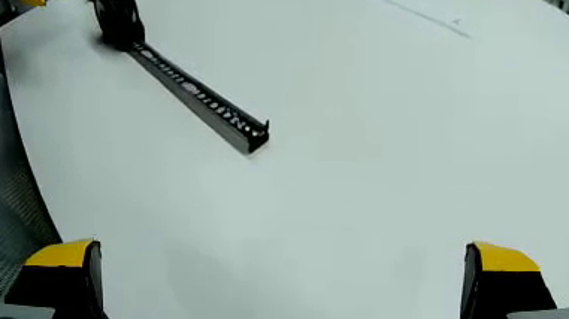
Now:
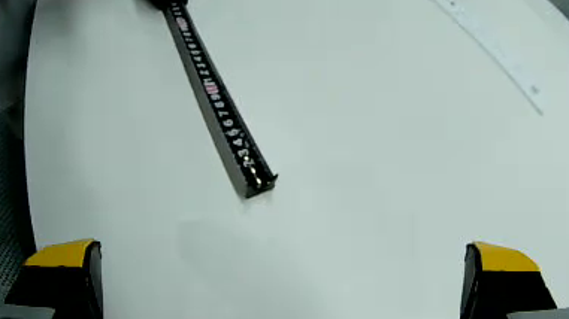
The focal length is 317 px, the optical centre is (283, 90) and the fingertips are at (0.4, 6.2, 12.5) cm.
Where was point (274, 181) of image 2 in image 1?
[268, 130]
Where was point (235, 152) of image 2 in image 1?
[228, 122]
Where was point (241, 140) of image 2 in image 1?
[229, 113]
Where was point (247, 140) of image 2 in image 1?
[234, 111]
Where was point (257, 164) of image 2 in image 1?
[249, 123]
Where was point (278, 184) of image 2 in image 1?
[271, 132]
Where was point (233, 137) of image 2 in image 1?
[222, 113]
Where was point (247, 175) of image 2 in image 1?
[244, 133]
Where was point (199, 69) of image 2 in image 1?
[174, 79]
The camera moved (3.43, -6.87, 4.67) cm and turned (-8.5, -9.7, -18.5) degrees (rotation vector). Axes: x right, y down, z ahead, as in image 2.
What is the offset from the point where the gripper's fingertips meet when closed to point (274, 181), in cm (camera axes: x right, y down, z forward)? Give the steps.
In image 1: (268, 130)
Lens distortion: small
With the camera's turn undone = (268, 130) rotated by (8.5, 9.7, 18.5) degrees = (317, 85)
Disparity in y = 85 - 181 = -96 px
Pixels from centre = 85 - 90 = -5 px
Depth = (focal length × move down - pixels from centre × move ahead) / disparity = (317 × (-6.87) - (-5) × 4.67) / (-96) = (-2177.79 - (-23.35)) / (-96) = -2154.44 / (-96) = 22.4 cm
Right of the camera ≈ -0.6 cm
Down from the camera ≈ 6.7 cm
Offset = (right, down, depth) - fingertips = (-0.6, 6.7, 22.4) - (0.4, 6.2, 12.5) = (-1.0, 0.5, 9.9) cm
Between the fingers? no
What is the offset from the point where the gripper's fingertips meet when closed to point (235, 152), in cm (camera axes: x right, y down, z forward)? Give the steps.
In image 1: (228, 122)
Lens distortion: small
With the camera's turn undone = (228, 122) rotated by (8.5, 9.7, 18.5) degrees = (282, 65)
Disparity in y = 65 - 152 = -87 px
Pixels from centre = 65 - 90 = -25 px
Depth = (focal length × move down - pixels from centre × move ahead) / disparity = (317 × (-6.87) - (-25) × 4.67) / (-87) = (-2177.79 - (-116.75)) / (-87) = -2061.04 / (-87) = 23.7 cm
Right of the camera ≈ -3.7 cm
Down from the camera ≈ 4.8 cm
Offset = (right, down, depth) - fingertips = (-3.7, 4.8, 23.7) - (0.4, 6.2, 12.5) = (-4.1, -1.4, 11.2) cm
Between the fingers? no
